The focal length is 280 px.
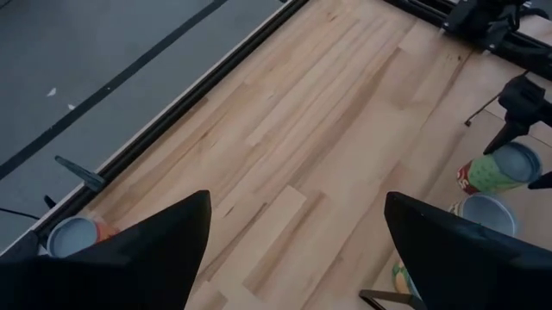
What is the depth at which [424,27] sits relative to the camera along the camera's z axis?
2.183 feet

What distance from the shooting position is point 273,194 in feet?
1.627

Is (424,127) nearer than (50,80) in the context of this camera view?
Yes

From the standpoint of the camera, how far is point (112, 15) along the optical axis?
1858 mm

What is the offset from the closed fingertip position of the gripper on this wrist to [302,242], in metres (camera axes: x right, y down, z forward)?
(0.030, 0.122, 0.354)

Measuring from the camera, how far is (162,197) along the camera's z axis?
0.492 metres

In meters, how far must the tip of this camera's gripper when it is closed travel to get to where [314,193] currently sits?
0.394

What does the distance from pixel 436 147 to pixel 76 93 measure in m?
1.844

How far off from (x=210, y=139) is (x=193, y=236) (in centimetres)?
46.6

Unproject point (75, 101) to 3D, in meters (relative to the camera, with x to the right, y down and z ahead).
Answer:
(-1.151, -0.321, 1.571)

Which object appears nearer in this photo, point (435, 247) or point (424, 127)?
point (435, 247)

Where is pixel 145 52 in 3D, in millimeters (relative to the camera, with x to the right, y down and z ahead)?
(-826, -653, 1727)

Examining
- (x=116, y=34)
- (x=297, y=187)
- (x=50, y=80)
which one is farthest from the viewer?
(x=116, y=34)

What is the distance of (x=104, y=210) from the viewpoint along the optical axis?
48.2 centimetres

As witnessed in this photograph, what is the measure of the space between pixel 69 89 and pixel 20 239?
151.1cm

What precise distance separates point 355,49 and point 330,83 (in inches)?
4.58

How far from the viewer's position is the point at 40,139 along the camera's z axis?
1469 mm

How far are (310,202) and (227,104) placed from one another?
0.851ft

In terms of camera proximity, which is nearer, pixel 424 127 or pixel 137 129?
pixel 424 127

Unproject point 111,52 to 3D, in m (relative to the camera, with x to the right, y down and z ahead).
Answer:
(-1.038, -0.660, 1.726)

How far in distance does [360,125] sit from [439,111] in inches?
6.70

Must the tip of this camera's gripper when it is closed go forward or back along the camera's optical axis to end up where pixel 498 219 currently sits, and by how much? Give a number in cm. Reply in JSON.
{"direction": "forward", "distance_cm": 23.3}

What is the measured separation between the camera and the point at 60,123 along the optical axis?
1511 millimetres

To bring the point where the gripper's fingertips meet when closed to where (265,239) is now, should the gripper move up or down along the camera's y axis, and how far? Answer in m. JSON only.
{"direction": "down", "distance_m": 0.118}

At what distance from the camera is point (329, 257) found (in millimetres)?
454

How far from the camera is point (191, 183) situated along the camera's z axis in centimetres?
50.3

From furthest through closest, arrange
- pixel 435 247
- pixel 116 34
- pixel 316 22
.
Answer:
pixel 116 34 → pixel 316 22 → pixel 435 247
